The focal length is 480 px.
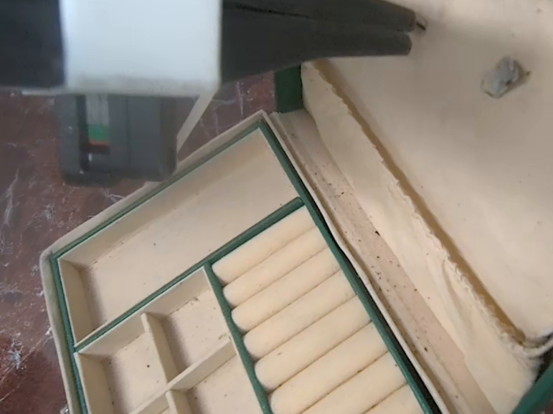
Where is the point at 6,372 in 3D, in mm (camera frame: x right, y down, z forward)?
(-185, 110, 388)

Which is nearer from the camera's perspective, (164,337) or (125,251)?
(164,337)

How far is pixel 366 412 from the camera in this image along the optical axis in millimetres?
224

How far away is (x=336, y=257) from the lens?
0.260 metres

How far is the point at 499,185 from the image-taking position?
163mm

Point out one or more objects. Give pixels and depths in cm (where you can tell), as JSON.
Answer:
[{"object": "lid hooks", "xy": [504, 77], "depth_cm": 14.1}, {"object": "ring rolls", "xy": [335, 359]}]

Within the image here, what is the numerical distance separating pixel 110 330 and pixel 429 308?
0.178m

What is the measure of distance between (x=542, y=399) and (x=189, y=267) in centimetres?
21.5

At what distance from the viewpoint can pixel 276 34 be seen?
0.466ft

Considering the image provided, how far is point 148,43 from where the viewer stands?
2.92 inches

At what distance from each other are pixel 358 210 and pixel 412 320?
0.227ft

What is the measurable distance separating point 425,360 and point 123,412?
170 millimetres

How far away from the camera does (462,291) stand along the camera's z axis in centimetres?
19.6

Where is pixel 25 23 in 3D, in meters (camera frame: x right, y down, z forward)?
(-0.030, -0.021, 0.068)

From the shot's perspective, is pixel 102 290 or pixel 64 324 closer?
pixel 64 324

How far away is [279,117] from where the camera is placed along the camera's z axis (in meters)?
0.323

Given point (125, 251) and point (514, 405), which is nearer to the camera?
point (514, 405)

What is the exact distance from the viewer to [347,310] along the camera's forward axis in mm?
248
